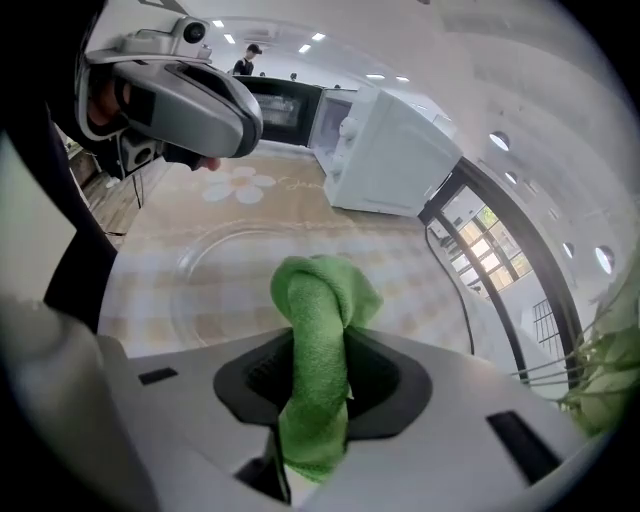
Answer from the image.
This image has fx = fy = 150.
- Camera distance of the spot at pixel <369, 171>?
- around 26.7 centimeters
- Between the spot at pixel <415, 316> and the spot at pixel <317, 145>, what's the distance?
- around 63.2 centimeters
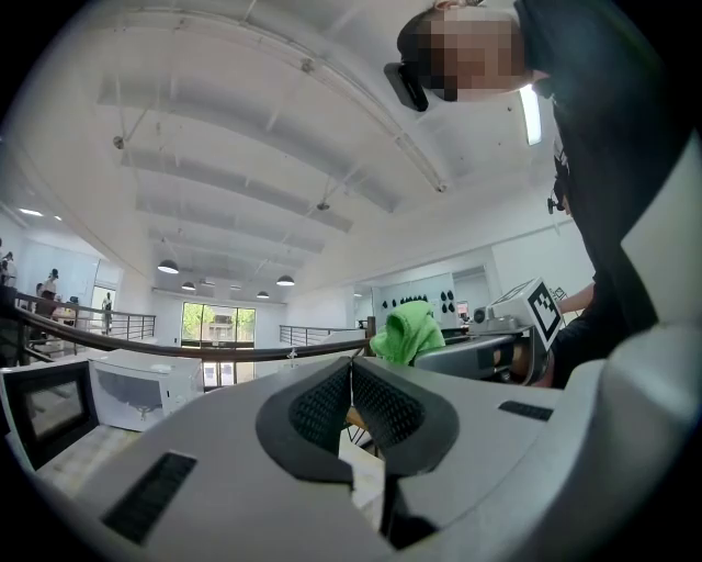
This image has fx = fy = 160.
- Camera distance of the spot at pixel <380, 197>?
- around 314.5 centimeters
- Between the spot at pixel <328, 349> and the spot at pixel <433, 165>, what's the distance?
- around 285.2 centimeters
